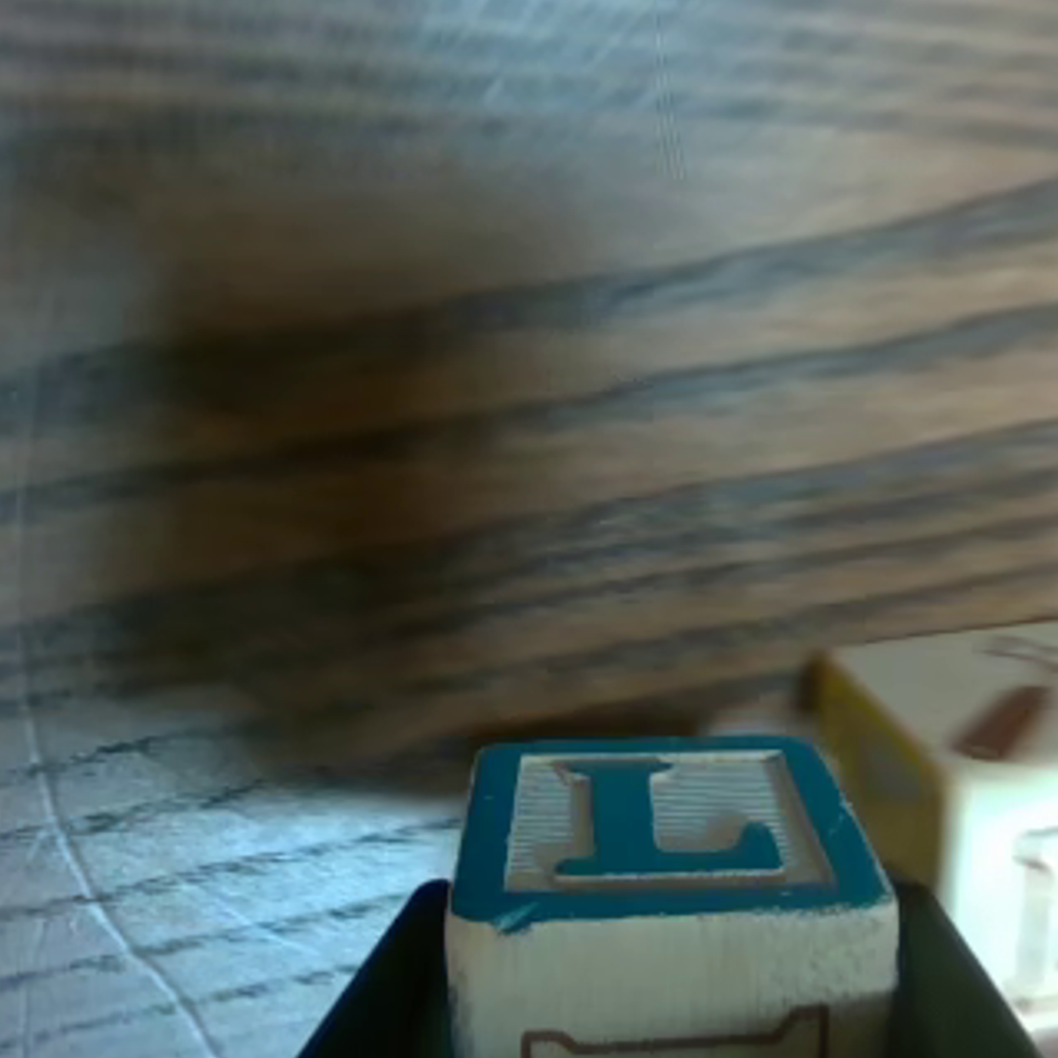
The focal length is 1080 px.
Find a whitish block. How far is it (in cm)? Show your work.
Location: (671, 910)
Opposite edges: (449, 948), (893, 948)
Size in the image = 893 − 449 = 444 px
Actual size ≈ 3.0 cm
Distance = focal length × actual size ÷ size in the image = 1080 × 3.0 ÷ 444 = 7.3 cm
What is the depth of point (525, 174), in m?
0.093
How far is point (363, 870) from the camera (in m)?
0.111
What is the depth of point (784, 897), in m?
0.075
